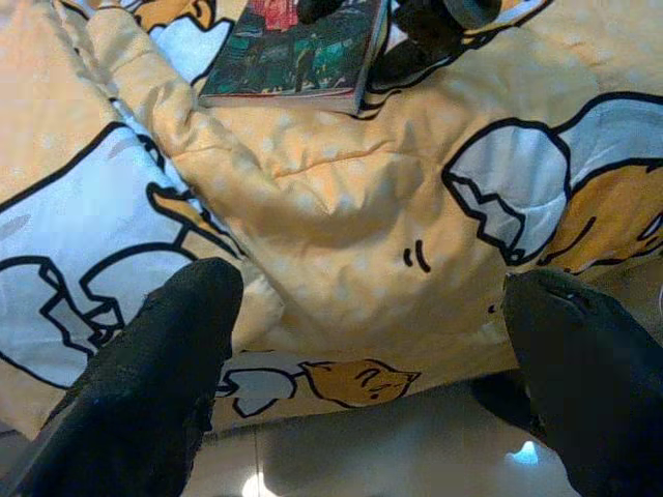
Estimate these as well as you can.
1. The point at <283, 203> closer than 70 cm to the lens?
yep
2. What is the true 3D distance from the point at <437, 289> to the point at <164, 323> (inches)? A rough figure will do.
12 in
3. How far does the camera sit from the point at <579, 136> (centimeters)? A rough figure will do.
33 cm
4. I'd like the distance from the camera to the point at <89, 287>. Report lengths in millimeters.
303 mm
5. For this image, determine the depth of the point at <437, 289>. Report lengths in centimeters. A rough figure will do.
34 cm
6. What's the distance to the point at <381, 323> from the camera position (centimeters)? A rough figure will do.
36 cm
